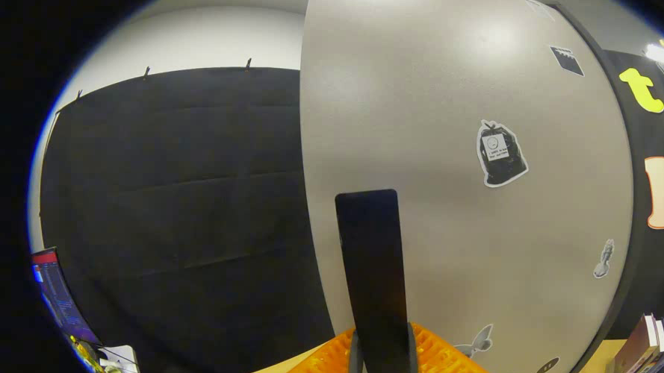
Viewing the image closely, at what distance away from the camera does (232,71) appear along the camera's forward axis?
101.2 centimetres

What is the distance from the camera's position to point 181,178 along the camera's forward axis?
0.822 metres

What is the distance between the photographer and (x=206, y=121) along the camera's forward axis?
0.916 meters

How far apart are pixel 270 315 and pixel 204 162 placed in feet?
2.485

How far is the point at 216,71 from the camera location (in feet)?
3.161

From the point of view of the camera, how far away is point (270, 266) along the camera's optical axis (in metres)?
0.937

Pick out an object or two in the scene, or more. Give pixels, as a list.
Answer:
- flat black slab (370, 282)
- cabinet door (456, 170)
- dark bag-shaped sticker (501, 154)
- lit screen (57, 293)

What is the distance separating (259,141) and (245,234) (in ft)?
1.472

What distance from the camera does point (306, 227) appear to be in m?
1.062

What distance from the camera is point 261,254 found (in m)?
0.935

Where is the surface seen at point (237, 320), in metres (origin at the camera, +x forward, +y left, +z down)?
(0.799, 0.423, 0.580)

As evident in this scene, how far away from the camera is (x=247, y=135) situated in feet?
3.306

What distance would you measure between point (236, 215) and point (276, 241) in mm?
207

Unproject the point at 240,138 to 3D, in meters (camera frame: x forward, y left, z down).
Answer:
(0.987, 0.400, -0.245)

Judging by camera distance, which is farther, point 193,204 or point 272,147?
point 272,147

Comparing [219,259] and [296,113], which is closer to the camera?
[219,259]

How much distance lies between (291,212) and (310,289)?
0.397 metres
